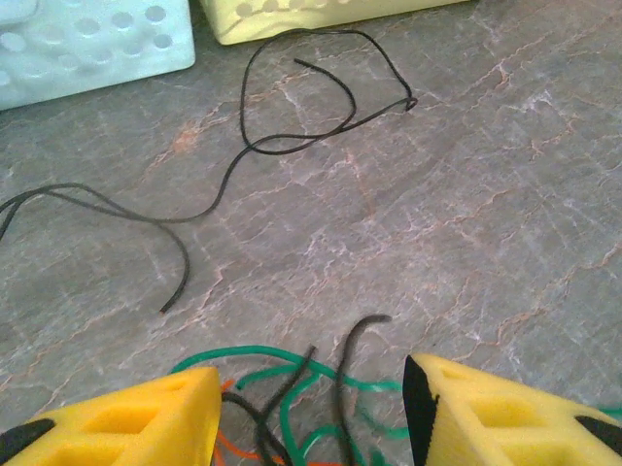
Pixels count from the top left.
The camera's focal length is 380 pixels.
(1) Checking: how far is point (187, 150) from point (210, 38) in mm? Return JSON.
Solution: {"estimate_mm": 79}
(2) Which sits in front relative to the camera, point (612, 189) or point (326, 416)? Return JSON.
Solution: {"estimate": "point (326, 416)"}
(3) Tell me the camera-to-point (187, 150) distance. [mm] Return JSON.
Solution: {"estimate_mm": 192}
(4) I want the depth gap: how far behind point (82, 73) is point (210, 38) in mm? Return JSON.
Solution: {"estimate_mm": 38}
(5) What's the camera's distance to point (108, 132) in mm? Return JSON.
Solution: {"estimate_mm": 191}
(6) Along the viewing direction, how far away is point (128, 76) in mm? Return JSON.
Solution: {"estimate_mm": 197}
